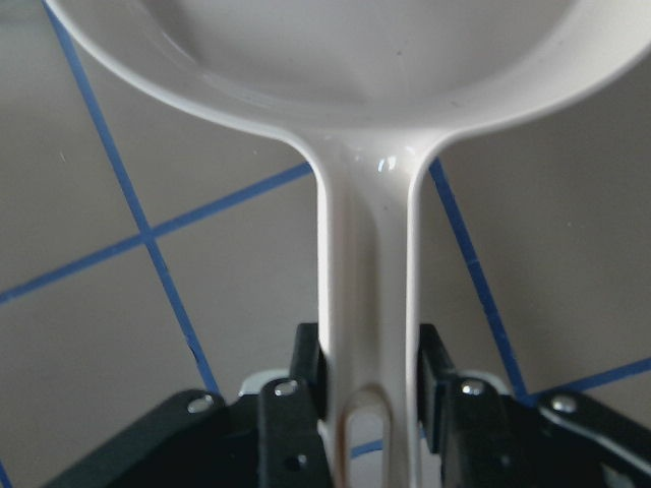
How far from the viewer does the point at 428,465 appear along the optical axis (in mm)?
200

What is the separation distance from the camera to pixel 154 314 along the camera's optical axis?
0.395 meters

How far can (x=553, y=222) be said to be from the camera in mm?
346

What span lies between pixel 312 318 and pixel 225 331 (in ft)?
0.244

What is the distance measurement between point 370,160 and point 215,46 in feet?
0.293

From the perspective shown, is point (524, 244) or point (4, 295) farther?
point (4, 295)

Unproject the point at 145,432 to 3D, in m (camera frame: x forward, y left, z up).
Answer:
(0.092, 0.036, -0.037)

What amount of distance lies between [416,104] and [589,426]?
0.418ft

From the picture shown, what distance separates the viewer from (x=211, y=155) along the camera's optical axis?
1.248 ft

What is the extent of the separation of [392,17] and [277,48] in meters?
0.046

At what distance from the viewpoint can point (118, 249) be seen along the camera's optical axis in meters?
0.398

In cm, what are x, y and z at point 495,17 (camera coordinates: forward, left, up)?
(17.8, -6.3, 8.5)

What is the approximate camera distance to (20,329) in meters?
0.423

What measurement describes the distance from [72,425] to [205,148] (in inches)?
10.78

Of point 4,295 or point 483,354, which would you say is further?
point 4,295

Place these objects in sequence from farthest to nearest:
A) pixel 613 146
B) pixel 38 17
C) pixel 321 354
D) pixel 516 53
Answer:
pixel 38 17 > pixel 613 146 > pixel 516 53 > pixel 321 354

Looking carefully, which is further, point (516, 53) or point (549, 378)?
point (549, 378)

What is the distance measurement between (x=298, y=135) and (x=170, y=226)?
0.909ft

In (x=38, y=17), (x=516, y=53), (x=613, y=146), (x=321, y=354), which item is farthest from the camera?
(x=38, y=17)

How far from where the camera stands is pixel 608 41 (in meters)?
0.150

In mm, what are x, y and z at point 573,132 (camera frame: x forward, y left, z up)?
(340, -176, 80)

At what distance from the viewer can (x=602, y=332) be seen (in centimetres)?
34.8

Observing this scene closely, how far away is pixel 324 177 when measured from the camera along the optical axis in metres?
0.137
